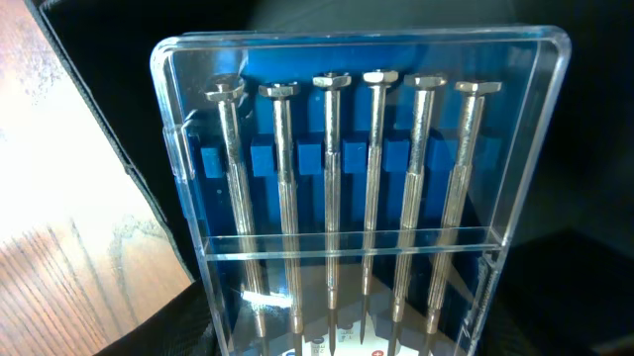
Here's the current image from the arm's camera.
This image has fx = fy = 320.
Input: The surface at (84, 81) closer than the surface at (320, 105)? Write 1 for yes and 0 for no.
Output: 0
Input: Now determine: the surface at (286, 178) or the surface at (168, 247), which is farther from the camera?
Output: The surface at (168, 247) is the more distant one.
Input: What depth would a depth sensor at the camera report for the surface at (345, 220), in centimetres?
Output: 7.3 cm or so.
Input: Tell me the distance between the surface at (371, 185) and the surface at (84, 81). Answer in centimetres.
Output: Best guess: 9.1 cm.
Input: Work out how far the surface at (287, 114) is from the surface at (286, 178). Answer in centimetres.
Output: About 1.4 cm, straight-line.
